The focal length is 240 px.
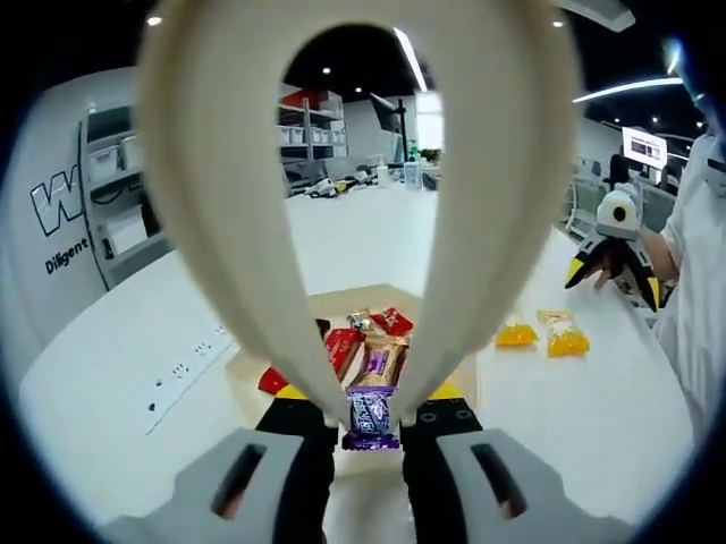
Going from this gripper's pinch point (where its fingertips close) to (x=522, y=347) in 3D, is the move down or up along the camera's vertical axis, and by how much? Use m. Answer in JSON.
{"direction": "down", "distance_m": 0.026}

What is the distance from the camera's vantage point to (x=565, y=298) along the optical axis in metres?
0.254

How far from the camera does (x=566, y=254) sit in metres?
0.374

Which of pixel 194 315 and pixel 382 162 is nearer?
pixel 194 315

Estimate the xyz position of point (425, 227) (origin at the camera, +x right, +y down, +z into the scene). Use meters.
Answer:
(0.137, -0.105, 0.552)

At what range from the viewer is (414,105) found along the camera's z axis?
12.802ft

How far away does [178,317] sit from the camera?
277 millimetres

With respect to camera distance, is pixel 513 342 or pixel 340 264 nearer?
pixel 513 342

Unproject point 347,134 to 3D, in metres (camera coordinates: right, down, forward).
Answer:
(-0.394, -2.614, 4.030)

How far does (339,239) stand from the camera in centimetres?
51.5

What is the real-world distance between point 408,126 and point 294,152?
2.348 meters

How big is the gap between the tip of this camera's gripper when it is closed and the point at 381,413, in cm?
3.4

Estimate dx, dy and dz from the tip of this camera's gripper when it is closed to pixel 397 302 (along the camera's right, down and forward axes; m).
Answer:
(0.034, -0.018, 0.128)

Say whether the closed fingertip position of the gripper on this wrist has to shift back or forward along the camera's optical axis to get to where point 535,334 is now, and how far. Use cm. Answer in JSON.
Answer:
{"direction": "forward", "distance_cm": 6.7}

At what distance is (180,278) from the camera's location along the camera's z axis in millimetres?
405

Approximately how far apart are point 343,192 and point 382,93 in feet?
13.906

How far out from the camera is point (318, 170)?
3.026 metres

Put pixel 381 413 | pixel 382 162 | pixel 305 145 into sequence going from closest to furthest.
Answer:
pixel 381 413 < pixel 382 162 < pixel 305 145

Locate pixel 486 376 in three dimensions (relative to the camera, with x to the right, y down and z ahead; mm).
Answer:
(103, 92, 176)

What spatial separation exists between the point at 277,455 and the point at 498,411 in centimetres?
16.8

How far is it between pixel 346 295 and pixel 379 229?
0.324m

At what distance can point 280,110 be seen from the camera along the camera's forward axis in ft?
8.048

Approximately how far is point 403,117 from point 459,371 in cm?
219.0

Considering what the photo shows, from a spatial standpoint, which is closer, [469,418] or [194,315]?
[469,418]

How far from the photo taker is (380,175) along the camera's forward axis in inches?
48.23

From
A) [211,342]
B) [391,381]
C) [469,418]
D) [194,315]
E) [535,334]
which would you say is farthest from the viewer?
[194,315]

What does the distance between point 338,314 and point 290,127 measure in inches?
126.97
